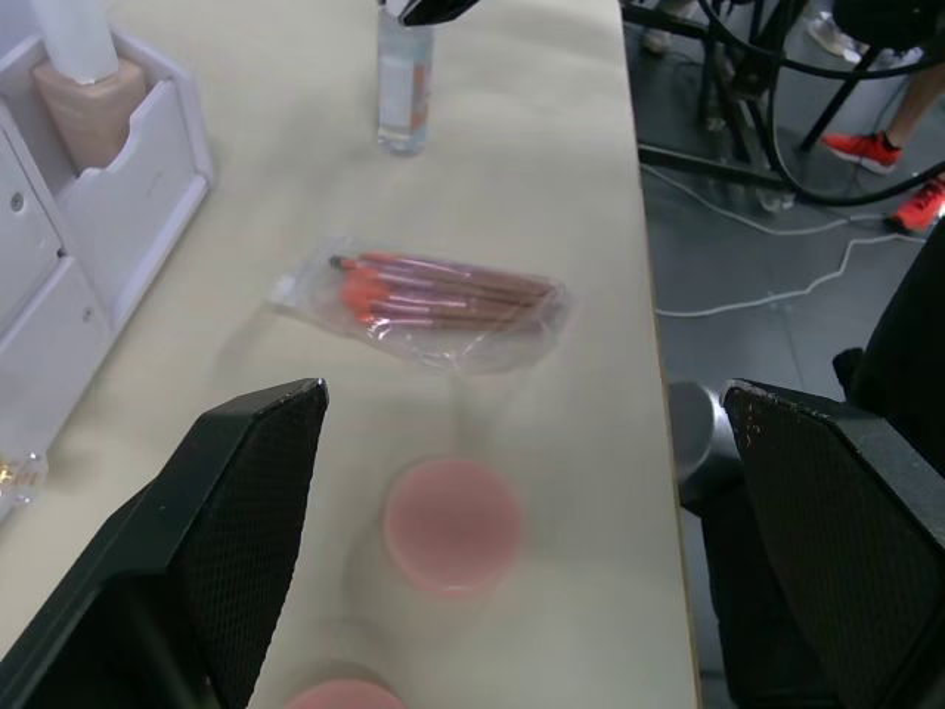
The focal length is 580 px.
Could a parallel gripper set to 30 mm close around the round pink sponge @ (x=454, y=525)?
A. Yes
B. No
B. No
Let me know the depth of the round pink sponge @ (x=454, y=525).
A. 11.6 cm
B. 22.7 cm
B. 22.7 cm
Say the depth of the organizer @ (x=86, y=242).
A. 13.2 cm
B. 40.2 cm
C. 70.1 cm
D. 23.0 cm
D. 23.0 cm
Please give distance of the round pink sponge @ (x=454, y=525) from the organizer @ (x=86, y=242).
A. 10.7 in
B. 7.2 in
B. 7.2 in
